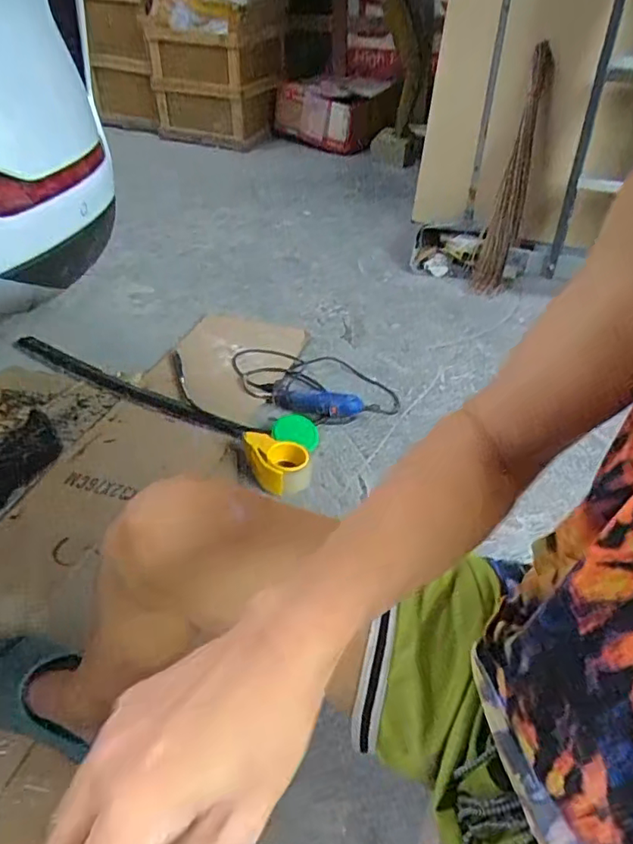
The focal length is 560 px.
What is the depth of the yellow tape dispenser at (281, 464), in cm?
108.0
